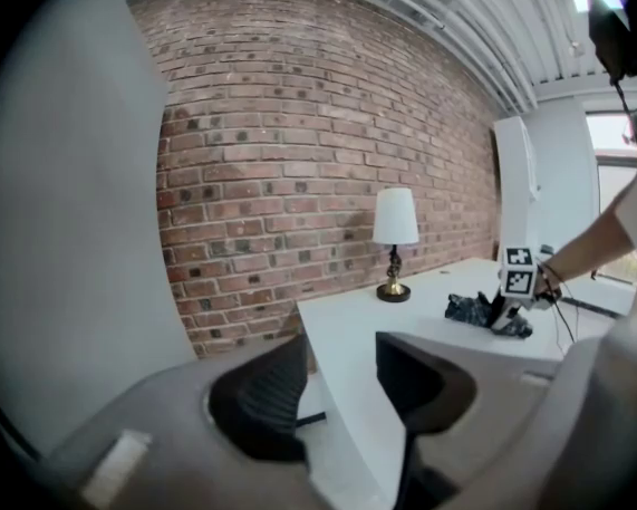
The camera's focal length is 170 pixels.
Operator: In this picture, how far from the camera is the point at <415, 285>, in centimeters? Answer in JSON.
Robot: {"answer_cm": 63.6}
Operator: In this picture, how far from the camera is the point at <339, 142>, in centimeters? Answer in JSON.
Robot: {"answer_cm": 53.2}
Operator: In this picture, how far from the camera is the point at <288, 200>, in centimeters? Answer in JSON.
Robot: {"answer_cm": 52.7}
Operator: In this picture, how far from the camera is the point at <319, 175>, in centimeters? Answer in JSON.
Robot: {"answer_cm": 53.9}
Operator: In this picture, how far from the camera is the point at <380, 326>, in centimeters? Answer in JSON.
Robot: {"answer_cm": 42.0}
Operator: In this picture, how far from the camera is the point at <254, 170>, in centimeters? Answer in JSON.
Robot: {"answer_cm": 47.8}
